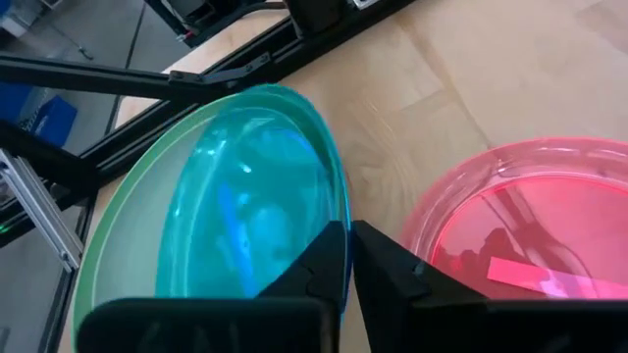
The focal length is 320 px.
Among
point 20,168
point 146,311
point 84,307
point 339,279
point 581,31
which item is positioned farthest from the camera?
point 20,168

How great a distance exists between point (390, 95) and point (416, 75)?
27 mm

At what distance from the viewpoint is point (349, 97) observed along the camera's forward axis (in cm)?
28.1

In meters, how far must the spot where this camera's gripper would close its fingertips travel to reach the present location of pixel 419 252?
0.099

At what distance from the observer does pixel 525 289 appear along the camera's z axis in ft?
0.519

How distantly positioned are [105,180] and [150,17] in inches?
147.32

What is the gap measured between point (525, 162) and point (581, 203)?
0.034 meters

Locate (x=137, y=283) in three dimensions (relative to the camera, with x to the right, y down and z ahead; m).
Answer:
(-0.145, 0.085, 0.259)

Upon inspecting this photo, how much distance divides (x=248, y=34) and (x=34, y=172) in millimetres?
302

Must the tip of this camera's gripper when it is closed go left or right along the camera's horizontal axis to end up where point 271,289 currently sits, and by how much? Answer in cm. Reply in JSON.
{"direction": "left", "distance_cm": 1.9}

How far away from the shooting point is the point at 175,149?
0.285m

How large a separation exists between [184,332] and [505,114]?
0.753 feet

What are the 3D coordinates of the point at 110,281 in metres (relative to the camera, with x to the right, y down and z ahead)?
(-0.167, 0.083, 0.258)

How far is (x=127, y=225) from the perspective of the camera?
277mm

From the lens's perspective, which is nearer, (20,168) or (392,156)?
(392,156)

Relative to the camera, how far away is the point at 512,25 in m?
0.238

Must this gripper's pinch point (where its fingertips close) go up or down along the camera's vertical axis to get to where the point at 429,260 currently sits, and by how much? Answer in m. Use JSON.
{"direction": "down", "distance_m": 0.028}

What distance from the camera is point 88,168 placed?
1.310 feet

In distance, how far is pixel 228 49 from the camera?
420 millimetres

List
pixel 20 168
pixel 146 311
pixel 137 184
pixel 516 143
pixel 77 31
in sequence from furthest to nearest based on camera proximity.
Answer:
pixel 77 31, pixel 20 168, pixel 137 184, pixel 516 143, pixel 146 311

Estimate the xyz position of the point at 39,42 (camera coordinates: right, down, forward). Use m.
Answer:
(-3.689, -1.843, 4.234)

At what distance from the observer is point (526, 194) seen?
17.7cm

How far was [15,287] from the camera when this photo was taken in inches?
15.79

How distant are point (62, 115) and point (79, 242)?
3.292m

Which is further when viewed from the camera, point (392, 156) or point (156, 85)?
point (156, 85)

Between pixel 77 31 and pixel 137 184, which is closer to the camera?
pixel 137 184

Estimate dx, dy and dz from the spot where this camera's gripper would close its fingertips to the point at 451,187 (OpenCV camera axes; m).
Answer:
(0.075, -0.014, 0.090)
